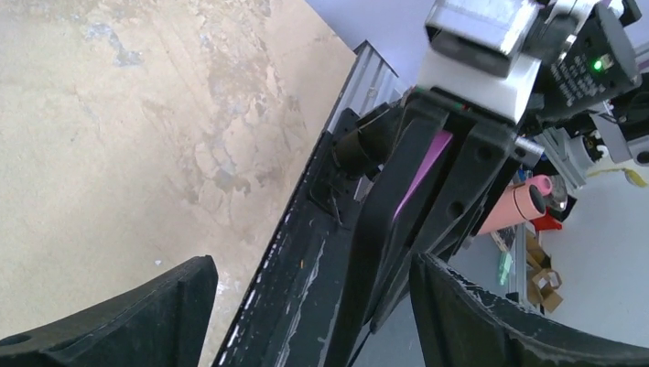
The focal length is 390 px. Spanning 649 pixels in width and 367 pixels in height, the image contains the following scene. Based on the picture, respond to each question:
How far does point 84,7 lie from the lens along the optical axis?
1.400 feet

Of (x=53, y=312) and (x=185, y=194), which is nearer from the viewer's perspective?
(x=53, y=312)

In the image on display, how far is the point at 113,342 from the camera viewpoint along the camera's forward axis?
0.254 ft

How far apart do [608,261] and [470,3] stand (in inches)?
114.40

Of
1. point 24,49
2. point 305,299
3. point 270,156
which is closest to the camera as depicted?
point 24,49

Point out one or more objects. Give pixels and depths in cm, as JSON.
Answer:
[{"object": "case", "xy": [434, 151], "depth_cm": 19.9}]

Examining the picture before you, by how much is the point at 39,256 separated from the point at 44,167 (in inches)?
3.10

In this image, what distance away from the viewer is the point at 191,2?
52.7 centimetres

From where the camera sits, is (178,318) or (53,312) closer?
(178,318)

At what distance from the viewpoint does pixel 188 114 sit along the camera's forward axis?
463 mm

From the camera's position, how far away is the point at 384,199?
0.176 meters

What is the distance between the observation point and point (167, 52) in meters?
0.475

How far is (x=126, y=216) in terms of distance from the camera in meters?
0.378

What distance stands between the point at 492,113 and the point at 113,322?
0.595ft

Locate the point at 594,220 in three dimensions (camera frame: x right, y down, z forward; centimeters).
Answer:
(190.1, 25.8, 268.7)

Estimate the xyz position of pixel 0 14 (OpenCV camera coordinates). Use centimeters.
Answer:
(-29.8, -15.5, 37.2)

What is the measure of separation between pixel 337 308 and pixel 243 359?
137 millimetres

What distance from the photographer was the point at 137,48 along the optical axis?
451mm
